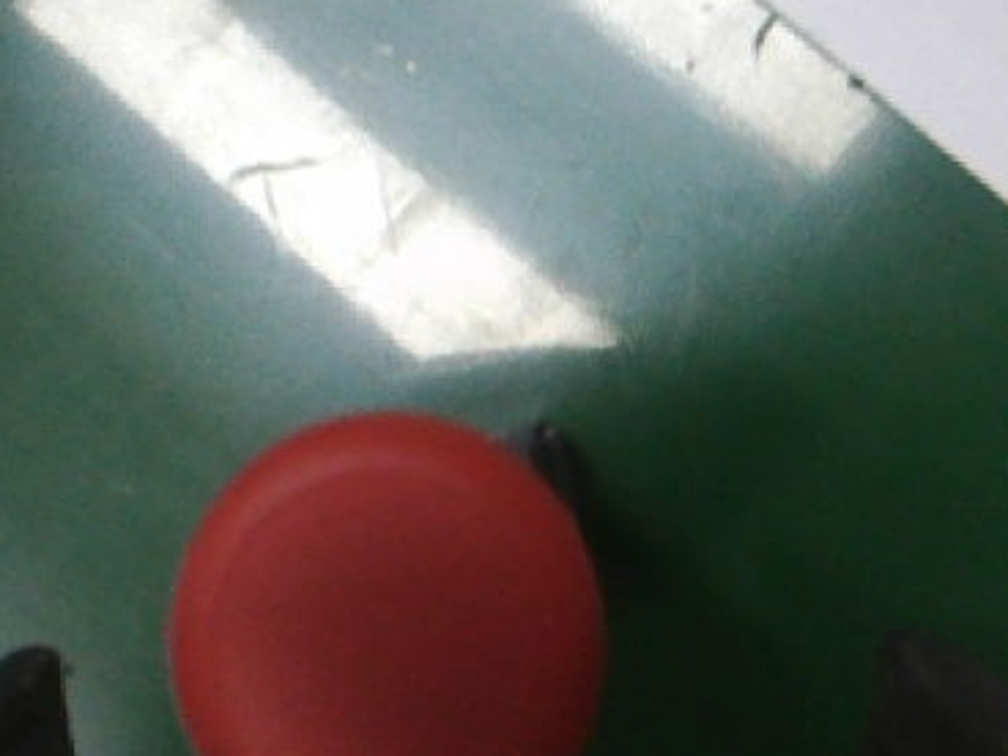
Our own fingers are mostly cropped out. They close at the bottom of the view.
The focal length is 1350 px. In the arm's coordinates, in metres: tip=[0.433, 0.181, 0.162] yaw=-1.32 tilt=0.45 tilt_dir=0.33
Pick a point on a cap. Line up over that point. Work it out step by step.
Cap: at (387, 642)
Where the gripper would land: (502, 749)
Gap right in the image ≈ -0.009 m
Gap up in the image ≈ 0.010 m
Image right, in the arm's axes = (cos(yaw), sin(yaw)) = (cos(-1.32), sin(-1.32)) = (0.248, -0.969)
Image up, in the arm's axes = (-sin(yaw), cos(yaw)) = (0.969, 0.248)
Move = gap right · image right + gap up · image up = -0.009 · (0.248, -0.969) + 0.010 · (0.969, 0.248) = (0.007, 0.011) m
New position = tip + move = (0.433, 0.181) + (0.007, 0.011) = (0.440, 0.192) m
Length of the move = √(0.007² + 0.011²) = 0.013 m
Lined up to begin with (within 0.02 m)? 0.013 < 0.02, so yes
